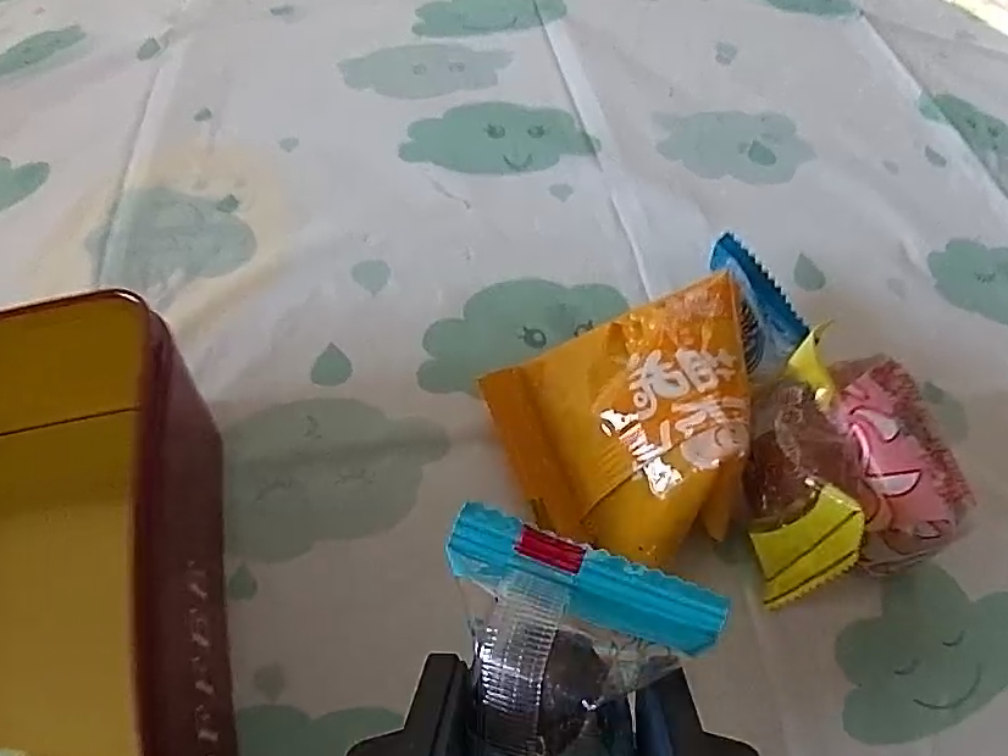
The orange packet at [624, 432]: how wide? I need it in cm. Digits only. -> 5.7
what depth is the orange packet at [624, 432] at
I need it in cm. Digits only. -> 15.9
